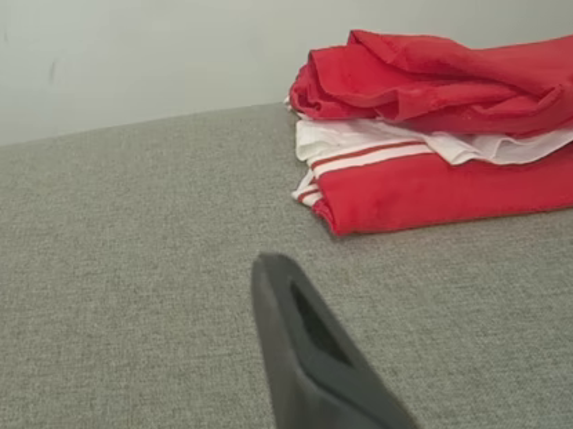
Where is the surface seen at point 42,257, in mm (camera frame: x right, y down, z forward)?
(-107, 19, 285)

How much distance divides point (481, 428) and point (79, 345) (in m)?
0.133

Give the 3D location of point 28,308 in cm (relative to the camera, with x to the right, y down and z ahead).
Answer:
(-10.1, 3.8, 25.6)

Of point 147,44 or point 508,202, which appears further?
point 147,44

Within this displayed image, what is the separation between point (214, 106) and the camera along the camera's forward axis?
1.938ft

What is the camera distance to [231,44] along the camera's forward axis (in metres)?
0.569

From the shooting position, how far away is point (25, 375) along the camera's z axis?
227 millimetres

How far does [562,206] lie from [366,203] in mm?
79

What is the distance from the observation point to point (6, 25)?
1.722 ft

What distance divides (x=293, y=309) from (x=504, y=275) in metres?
0.190

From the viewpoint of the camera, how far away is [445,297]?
260 millimetres

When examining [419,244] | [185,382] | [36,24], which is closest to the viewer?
[185,382]

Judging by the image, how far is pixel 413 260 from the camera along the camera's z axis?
0.277 metres

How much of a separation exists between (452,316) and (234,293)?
76 mm

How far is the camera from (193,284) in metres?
0.267

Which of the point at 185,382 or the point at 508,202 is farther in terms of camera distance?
the point at 508,202

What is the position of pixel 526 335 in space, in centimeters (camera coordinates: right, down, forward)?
(7.7, 4.0, 24.5)

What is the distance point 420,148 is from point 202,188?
0.331 ft

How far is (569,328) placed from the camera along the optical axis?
247 millimetres

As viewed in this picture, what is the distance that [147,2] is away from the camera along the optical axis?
0.539m

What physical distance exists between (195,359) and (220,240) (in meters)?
0.070

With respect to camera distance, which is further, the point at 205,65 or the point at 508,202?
the point at 205,65

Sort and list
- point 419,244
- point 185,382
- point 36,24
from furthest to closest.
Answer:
point 36,24 > point 419,244 > point 185,382
